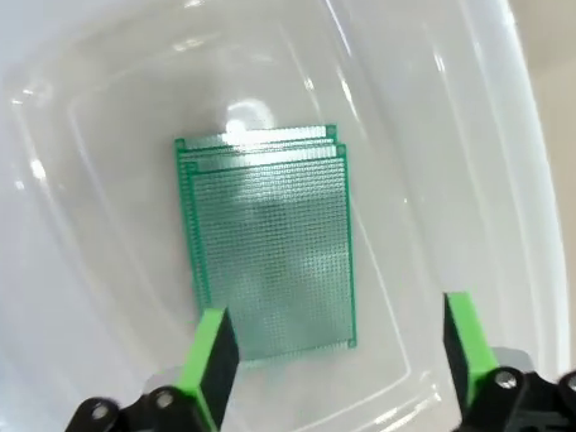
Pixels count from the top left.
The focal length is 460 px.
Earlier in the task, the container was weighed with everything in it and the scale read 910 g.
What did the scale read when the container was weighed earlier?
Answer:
The scale read 910 g.
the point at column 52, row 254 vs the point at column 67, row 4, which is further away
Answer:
The point at column 52, row 254
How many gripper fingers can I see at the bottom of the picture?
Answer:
Two fingers
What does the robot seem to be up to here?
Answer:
It seems to be reaching in to pick up a green circuit board from a clear container.
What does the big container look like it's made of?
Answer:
It looks like it's made of clear plastic.
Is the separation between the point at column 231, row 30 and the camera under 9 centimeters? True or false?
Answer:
False
